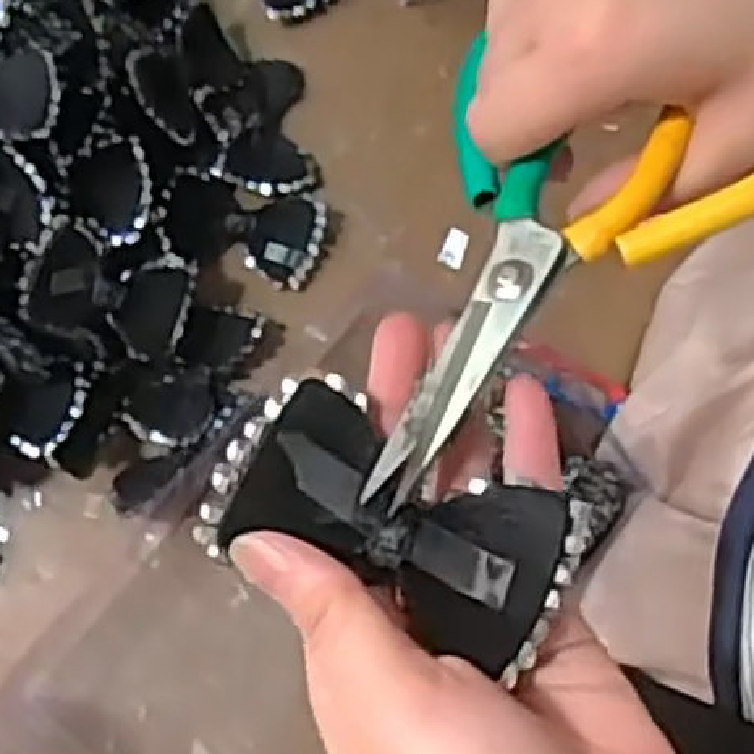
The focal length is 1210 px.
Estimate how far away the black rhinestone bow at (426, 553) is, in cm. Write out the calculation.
Endpoints: (232, 436), (571, 583)
Actual size ≈ 9.4 cm
Apparent size = sqrt((571 - 232)^2 + (583 - 436)^2) = 369 px
Depth = focal length * actual size / apparent size = 1210 * 9.4 / 369 = 30.8 cm
